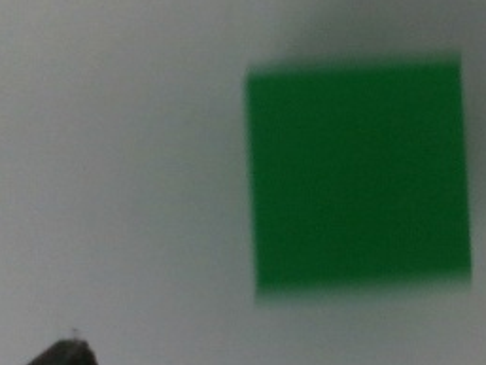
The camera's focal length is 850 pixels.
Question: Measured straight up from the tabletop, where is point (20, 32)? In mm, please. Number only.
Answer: 0

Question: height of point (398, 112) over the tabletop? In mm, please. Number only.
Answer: 62

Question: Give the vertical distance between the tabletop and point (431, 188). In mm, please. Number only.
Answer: 64

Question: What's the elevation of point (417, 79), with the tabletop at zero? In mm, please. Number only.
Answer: 62

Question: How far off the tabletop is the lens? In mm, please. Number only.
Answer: 247

